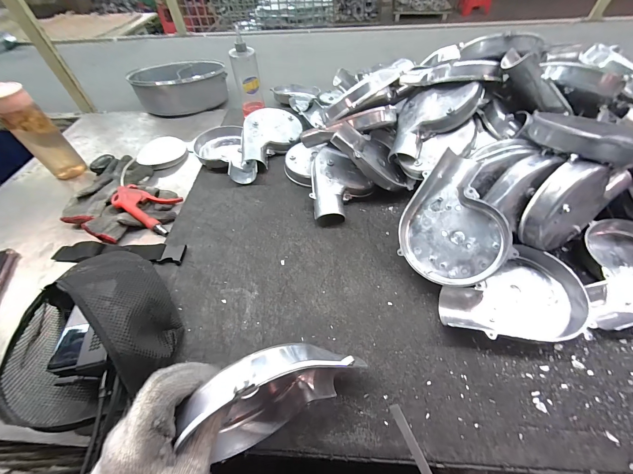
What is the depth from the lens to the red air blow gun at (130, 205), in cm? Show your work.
Edges: (111, 204), (166, 229)
Physical span parallel to the image plane ≈ 12.6 cm
Span in pixels = sqrt((166 - 111)^2 + (229 - 204)^2) = 60 px
Focal length ≈ 270 px
Distance from the camera = focal length * physical span / span in pixels = 270 * 12.6 / 60 = 56.7 cm
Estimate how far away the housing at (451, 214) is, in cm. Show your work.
Edges: (448, 148), (448, 286)
Physical span parallel to the image plane ≈ 21.7 cm
Span in pixels = 286 - 148 = 138 px
Distance from the camera = focal length * physical span / span in pixels = 270 * 21.7 / 138 = 42.5 cm
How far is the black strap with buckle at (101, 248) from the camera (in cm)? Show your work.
Edges: (56, 251), (184, 253)
Physical span parallel to the image plane ≈ 23.4 cm
Span in pixels = sqrt((184 - 56)^2 + (253 - 251)^2) = 128 px
Distance from the camera = focal length * physical span / span in pixels = 270 * 23.4 / 128 = 49.4 cm
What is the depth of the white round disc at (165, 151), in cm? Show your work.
Edges: (135, 159), (187, 146)
Physical span parallel to the image plane ≈ 13.4 cm
Span in pixels = sqrt((187 - 135)^2 + (159 - 146)^2) = 54 px
Distance from the camera = focal length * physical span / span in pixels = 270 * 13.4 / 54 = 67.0 cm
